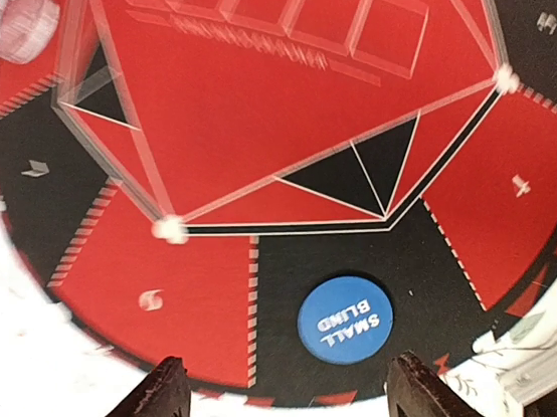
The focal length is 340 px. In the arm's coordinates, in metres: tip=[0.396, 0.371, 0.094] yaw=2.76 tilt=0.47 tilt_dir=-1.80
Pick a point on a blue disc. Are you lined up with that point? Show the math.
Blue disc: pixel (346, 316)
Spot straight below the gripper: (299, 302)
Offset right in the image ≈ 0.024 m
Offset up in the image ≈ -0.009 m
Image right, in the arm's axes = (cos(yaw), sin(yaw)) = (cos(2.76), sin(2.76)) = (-0.928, 0.372)
Image up, in the arm's axes = (-sin(yaw), cos(yaw)) = (-0.372, -0.928)
Move = offset right × image right + offset up × image up = 0.024 × (-0.928, 0.372) + (-0.009) × (-0.372, -0.928) = (-0.019, 0.017) m
New position = tip + move = (0.396, 0.371) + (-0.019, 0.017) = (0.377, 0.388) m
Length of the move = √((-0.019)² + 0.017²) = 0.025 m
Lined up (within 0.02 m)? 0.025 ≥ 0.02, so no
